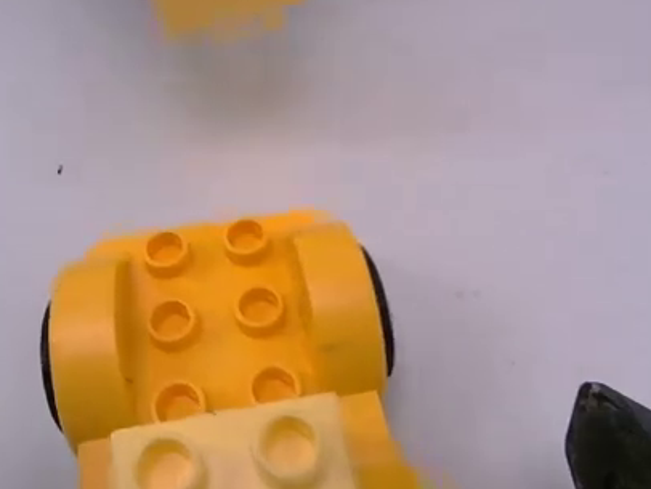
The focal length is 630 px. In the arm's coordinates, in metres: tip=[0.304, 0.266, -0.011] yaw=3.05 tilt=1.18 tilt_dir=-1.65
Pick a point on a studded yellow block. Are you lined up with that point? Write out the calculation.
Studded yellow block: pixel (193, 319)
Going straight down, the gripper lands at: (269, 422)
Offset right in the image ~ -0.014 m
Offset up in the image ~ 0.021 m
Image right, in the arm's axes = (cos(yaw), sin(yaw)) = (cos(3.05), sin(3.05)) = (-0.996, 0.091)
Image up, in the arm's axes = (-sin(yaw), cos(yaw)) = (-0.091, -0.996)
Move = offset right * image right + offset up * image up = -0.014 * (-0.996, 0.091) + 0.021 * (-0.091, -0.996) = (0.012, -0.022) m
Goal = tip + move = (0.304, 0.266) + (0.012, -0.022) = (0.316, 0.244) m
Distance to move = sqrt(0.012**2 + (-0.022)**2) = 0.025 m
Lined up (within 0.02 m)? 0.025 >= 0.02, so no
